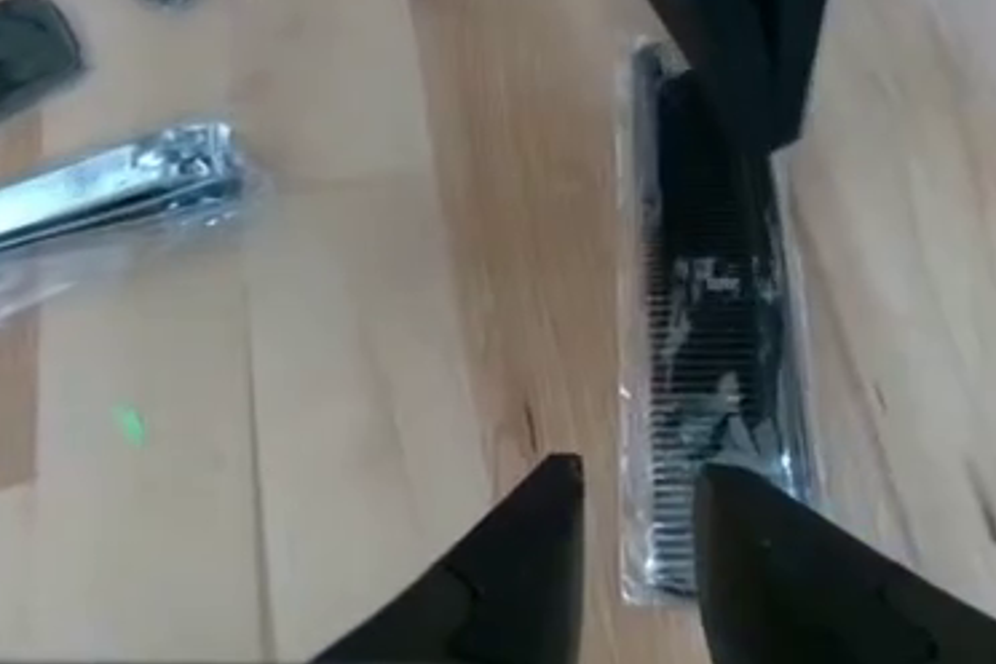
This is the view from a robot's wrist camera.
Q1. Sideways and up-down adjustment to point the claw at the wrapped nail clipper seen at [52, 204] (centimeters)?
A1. 11.8 cm to the left, 1.8 cm up

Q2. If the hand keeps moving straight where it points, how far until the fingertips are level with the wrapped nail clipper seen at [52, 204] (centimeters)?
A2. About 8.6 cm

